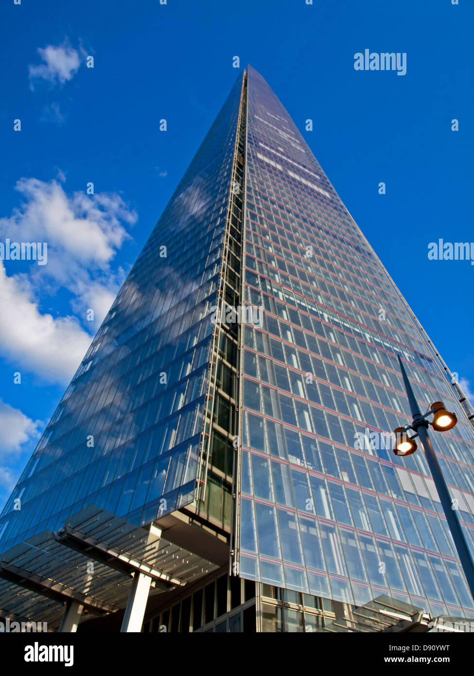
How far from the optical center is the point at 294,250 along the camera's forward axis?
45094 millimetres

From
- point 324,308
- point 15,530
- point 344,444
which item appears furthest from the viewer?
point 324,308

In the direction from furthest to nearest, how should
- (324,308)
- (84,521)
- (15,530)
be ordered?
(324,308), (15,530), (84,521)

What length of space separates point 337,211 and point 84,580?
201 ft

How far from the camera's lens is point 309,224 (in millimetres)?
56250

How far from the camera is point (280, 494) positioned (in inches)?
819

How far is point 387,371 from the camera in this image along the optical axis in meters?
37.2

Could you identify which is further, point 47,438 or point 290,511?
point 47,438

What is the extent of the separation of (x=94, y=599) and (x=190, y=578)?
6294 mm

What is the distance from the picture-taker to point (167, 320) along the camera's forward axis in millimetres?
37031

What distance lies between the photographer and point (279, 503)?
2042 centimetres

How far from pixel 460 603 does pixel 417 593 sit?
2.51m

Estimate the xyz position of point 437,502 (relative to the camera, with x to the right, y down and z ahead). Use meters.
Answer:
(11.51, 9.43, 27.23)

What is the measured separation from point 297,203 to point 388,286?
15.5 meters

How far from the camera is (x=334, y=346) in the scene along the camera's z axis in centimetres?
3512

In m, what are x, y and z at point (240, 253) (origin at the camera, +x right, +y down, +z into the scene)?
(0.32, -6.86, 38.62)

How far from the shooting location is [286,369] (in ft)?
93.8

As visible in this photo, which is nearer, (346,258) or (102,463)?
(102,463)

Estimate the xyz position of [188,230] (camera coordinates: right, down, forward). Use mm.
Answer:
(-5270, -11620, 51500)

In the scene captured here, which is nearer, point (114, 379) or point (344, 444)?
point (344, 444)

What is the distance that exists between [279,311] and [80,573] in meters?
20.0

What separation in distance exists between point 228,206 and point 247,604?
33990mm

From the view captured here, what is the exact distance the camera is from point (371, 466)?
2650cm
